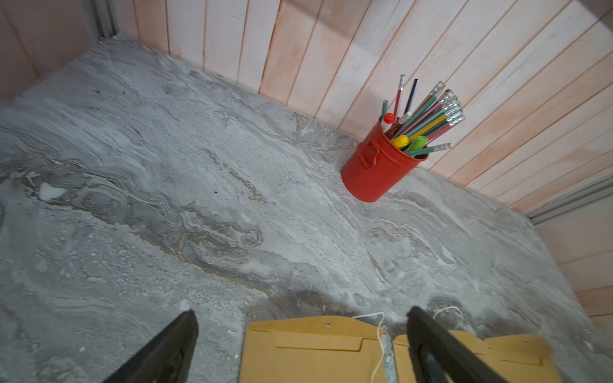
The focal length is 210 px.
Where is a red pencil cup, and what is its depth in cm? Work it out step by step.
Position in the image: (377, 165)
Edge pixels: (355, 196), (396, 147)
Size in pixels = √((396 − 355)² + (196 − 147)²) = 64 px
Physical size ≈ 10.9 cm
Distance from the camera = focal length × physical size / size in pixels = 210 × 10.9 / 64 = 35.8 cm
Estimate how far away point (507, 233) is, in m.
0.55
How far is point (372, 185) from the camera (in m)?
0.37
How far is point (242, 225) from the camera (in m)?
0.28
